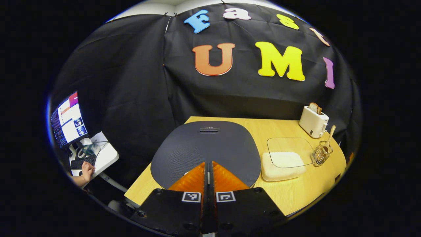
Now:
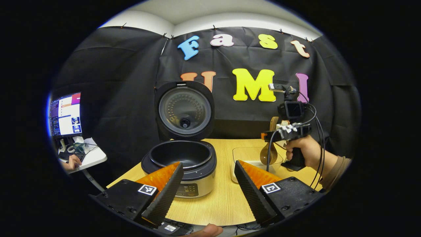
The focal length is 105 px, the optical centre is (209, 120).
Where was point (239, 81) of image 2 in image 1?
[264, 55]
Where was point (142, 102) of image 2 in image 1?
[151, 83]
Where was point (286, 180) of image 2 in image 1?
on the gripper
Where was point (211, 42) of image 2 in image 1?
[224, 15]
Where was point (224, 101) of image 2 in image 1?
[247, 76]
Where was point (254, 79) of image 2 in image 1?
[281, 54]
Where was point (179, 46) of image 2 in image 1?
[186, 21]
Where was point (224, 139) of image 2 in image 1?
[248, 119]
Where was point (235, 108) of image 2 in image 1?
[260, 84]
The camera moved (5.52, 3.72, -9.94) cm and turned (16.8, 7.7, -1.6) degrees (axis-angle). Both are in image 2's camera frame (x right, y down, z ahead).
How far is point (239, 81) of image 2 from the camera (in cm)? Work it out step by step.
In image 1: (264, 55)
Lens distortion: too large to triangulate
Depth by eye ≈ 73.4 cm
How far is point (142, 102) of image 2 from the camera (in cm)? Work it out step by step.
In image 1: (151, 83)
Lens distortion: too large to triangulate
Depth by eye ≈ 78.8 cm
